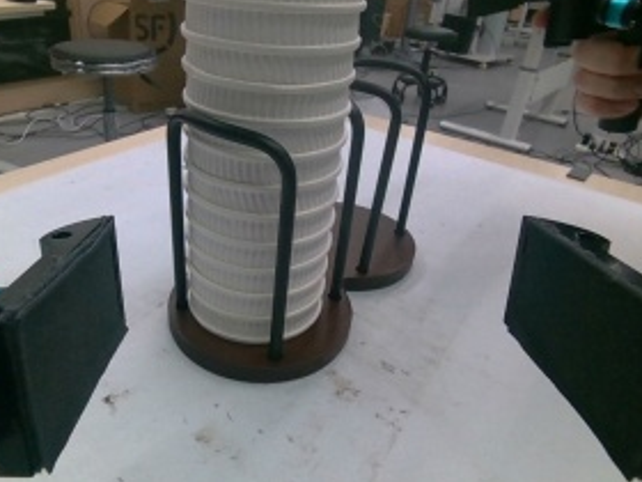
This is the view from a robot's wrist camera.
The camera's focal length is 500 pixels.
Please report the distance between the lens and the surface at 218,278.
0.246 m.
Tell me which of the surface at 530,76 and the surface at 56,384 sits nearer to the lens.
The surface at 56,384.
Camera distance of the surface at 617,338?
0.079 m.
How much is the distance from the surface at 218,278 to the surface at 530,76?
2.732 m.
is the surface at 56,476 further away than 0.4 m from cam
No.
I need to know: is the surface at 420,267 nearer the camera than the surface at 209,154 is?
No.
